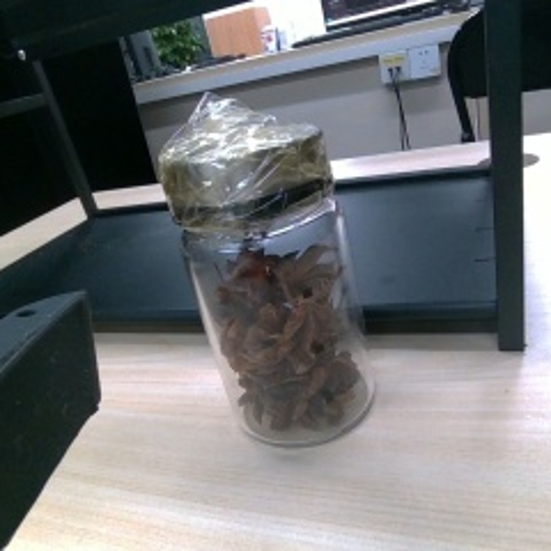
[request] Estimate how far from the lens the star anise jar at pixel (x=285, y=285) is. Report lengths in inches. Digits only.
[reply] 7.3
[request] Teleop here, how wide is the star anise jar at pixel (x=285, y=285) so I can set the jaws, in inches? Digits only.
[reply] 2.3
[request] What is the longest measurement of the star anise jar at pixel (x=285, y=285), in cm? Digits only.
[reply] 14.2
